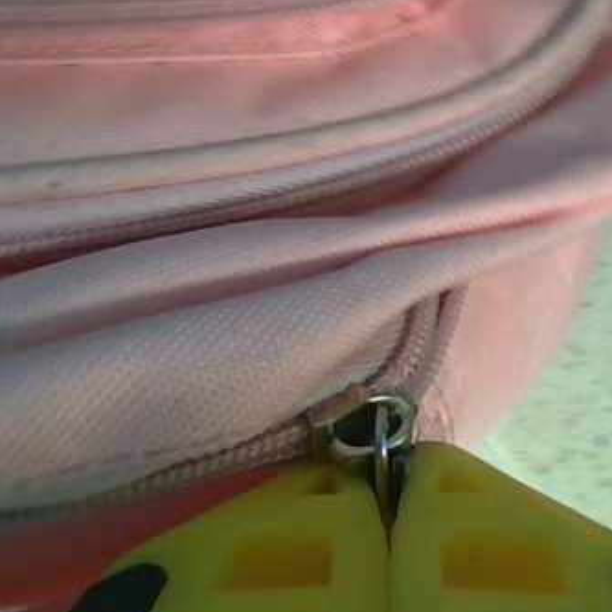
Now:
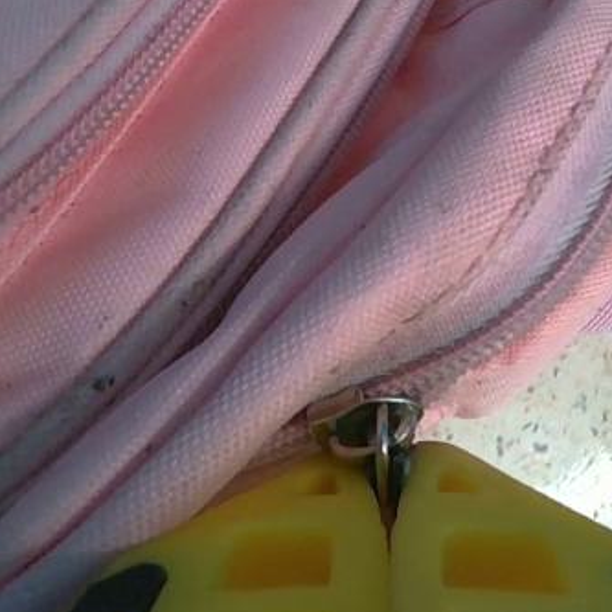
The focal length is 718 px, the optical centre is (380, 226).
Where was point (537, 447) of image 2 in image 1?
hidden
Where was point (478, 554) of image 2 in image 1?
on the gripper
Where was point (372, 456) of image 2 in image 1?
on the gripper
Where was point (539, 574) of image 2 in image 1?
on the gripper
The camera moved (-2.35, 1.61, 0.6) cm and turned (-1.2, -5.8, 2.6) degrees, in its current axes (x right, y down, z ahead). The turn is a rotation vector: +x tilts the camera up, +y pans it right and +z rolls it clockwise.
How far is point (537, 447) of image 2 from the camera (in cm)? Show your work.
Match in image 1: hidden, so can't triangulate
Depth ≈ 18.7 cm
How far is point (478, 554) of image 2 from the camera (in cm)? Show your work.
Match in image 1: it moves with the camera, so can't triangulate
Depth ≈ 6.9 cm
